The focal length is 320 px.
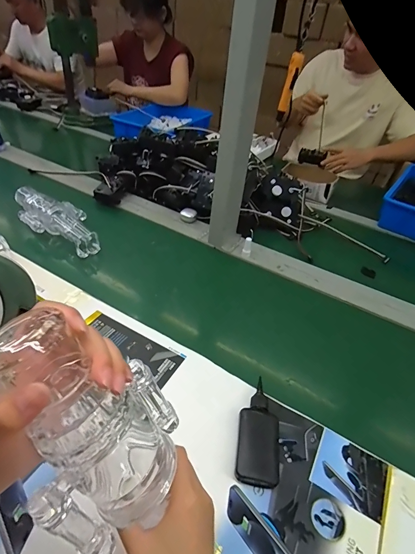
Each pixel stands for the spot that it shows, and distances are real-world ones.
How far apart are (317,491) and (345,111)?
1.388 m

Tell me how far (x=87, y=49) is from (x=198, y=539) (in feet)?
5.214

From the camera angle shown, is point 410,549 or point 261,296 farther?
point 261,296

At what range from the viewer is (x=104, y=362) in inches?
8.50

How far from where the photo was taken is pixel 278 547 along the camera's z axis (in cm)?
36.0

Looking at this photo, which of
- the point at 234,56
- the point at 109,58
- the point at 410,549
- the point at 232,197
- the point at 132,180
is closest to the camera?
the point at 410,549

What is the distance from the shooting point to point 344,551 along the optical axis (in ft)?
1.196

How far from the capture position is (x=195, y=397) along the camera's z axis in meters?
0.483

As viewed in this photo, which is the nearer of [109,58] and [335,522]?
[335,522]

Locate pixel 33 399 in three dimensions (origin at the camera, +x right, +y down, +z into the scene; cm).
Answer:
(-9.6, 6.8, 17.8)

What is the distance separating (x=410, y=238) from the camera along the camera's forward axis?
0.920 meters

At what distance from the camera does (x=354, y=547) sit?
0.368 metres

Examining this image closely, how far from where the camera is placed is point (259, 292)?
1029 mm

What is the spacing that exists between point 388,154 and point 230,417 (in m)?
1.123

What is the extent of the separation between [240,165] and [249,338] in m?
0.568

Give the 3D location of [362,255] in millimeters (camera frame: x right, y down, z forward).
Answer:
(472, -66, 982)

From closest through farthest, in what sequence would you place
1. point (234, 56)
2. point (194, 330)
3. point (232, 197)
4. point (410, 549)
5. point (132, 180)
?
point (410, 549) → point (234, 56) → point (232, 197) → point (132, 180) → point (194, 330)

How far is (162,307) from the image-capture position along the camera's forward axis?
1.112 m

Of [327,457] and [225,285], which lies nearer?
[327,457]

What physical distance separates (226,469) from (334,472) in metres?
0.144

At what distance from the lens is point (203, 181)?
2.865 ft

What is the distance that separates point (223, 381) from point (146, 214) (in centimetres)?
56.8

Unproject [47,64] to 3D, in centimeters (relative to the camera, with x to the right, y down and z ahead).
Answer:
(-92.1, -122.2, 185.4)
